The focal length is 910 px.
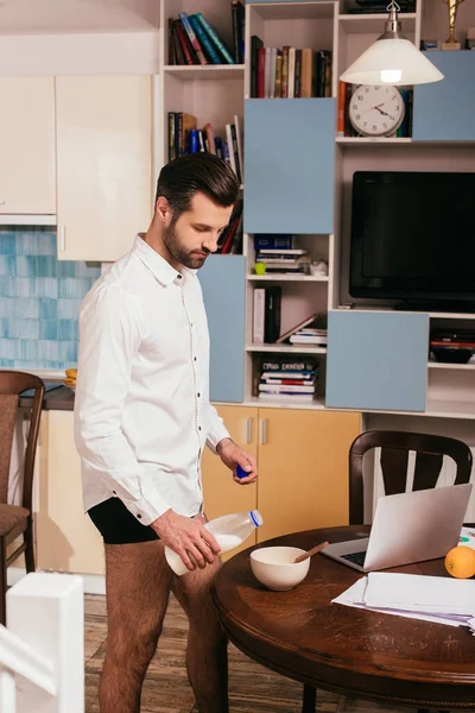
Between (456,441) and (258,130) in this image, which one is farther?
(258,130)

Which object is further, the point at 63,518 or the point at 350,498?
the point at 63,518

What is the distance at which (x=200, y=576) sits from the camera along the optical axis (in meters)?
2.17

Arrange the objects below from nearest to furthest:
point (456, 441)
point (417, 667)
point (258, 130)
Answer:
point (417, 667) → point (456, 441) → point (258, 130)

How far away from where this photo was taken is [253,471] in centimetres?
232

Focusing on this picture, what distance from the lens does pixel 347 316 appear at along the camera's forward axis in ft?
11.9

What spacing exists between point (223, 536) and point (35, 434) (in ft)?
5.69

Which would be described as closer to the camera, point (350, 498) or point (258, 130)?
point (350, 498)

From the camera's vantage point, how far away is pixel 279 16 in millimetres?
3781

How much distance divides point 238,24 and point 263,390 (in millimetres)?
1494

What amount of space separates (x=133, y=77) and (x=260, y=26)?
1.89ft

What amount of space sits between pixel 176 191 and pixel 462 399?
2.15 m

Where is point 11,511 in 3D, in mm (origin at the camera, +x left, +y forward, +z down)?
(853, 3432, 585)

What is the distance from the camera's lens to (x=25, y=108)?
150 inches

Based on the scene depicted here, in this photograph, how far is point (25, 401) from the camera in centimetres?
366

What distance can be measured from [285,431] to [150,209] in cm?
107

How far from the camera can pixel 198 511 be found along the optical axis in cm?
233

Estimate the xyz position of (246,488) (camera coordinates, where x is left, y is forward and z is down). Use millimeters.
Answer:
(-37, 3770, 549)

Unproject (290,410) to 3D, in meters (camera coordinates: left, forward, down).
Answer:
(-0.21, 3.69, 0.22)

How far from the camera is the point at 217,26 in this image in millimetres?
3949

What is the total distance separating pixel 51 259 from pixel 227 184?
2.28 m

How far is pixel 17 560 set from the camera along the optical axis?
3975 mm

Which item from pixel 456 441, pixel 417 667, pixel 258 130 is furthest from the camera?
pixel 258 130
